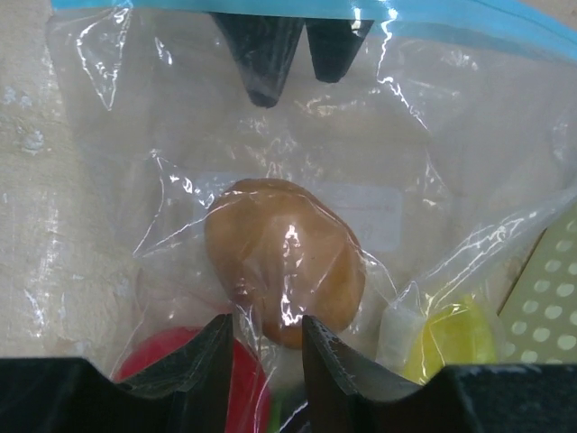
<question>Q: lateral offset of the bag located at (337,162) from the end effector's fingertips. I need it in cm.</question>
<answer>4.2 cm to the right</answer>
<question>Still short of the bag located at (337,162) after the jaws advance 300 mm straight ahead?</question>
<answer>no</answer>
